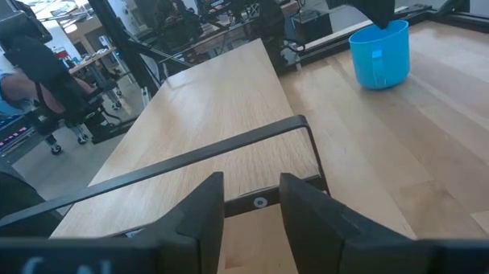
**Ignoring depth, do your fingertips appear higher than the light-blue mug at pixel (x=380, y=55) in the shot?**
No.

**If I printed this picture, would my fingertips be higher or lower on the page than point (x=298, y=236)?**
In the picture, the fingertips appear higher than point (x=298, y=236).

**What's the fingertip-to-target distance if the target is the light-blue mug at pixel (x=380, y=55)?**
About 397 millimeters from the light-blue mug at pixel (x=380, y=55).

